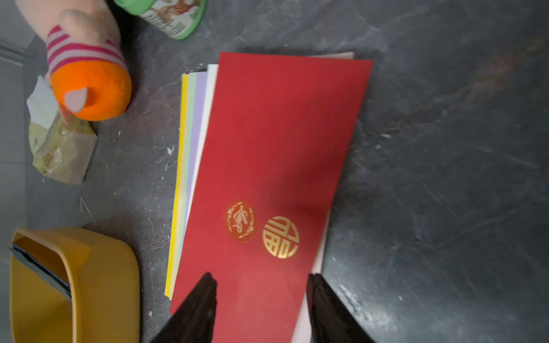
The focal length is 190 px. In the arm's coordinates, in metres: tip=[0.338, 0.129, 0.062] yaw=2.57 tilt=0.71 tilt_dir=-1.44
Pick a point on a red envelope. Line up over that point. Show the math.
Red envelope: at (276, 148)
Spot straight below the gripper: (294, 256)
Offset right in the picture ~ -0.012 m
Offset up in the picture ~ 0.067 m
Picture right, in the arm's axes = (cos(yaw), sin(yaw)) = (cos(2.57), sin(2.57)) = (-0.841, 0.541)
Picture up, in the arm's axes = (-sin(yaw), cos(yaw)) = (-0.541, -0.841)
Move = offset right * picture right + offset up * picture up = -0.012 * (-0.841, 0.541) + 0.067 * (-0.541, -0.841) = (-0.026, -0.063) m
Target = tip + move = (0.338, 0.129) + (-0.026, -0.063) = (0.312, 0.066) m
Length of the move = sqrt((-0.026)**2 + (-0.063)**2) = 0.068 m
Lined up to begin with (within 0.02 m)? 0.068 >= 0.02, so no
